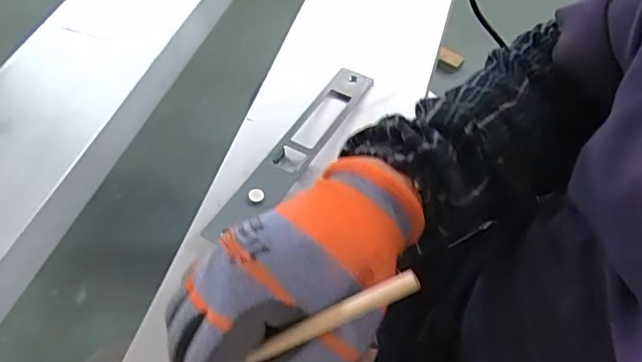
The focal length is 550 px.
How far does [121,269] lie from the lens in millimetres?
1130

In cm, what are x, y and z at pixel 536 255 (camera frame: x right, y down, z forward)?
(12.4, 4.3, 32.8)

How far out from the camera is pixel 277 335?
0.861 feet

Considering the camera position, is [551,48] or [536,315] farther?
[551,48]

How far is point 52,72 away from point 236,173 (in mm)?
283

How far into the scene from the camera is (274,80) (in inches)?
21.75

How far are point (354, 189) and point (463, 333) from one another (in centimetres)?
12.7

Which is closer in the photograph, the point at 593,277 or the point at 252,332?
the point at 252,332

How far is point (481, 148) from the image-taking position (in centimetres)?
32.5

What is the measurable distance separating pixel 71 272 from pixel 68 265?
0.017 m

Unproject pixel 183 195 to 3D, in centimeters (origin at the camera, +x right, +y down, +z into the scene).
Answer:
(-30.8, 3.3, 121.9)

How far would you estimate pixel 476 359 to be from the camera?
1.119 ft

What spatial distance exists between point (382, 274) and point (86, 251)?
3.063 ft

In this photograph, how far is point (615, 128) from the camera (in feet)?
0.932

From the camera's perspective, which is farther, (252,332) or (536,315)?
(536,315)

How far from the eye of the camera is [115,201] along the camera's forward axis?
3.513ft

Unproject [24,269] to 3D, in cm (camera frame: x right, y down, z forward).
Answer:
(-25.4, 7.6, 46.0)

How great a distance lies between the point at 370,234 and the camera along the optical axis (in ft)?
0.909

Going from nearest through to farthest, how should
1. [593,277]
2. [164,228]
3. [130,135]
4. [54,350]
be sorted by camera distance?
1. [593,277]
2. [130,135]
3. [54,350]
4. [164,228]

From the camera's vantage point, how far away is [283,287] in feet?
0.840

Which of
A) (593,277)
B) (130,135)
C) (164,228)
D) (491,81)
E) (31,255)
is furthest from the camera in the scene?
(164,228)

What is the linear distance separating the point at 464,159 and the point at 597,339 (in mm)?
112

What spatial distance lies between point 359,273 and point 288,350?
1.91 inches
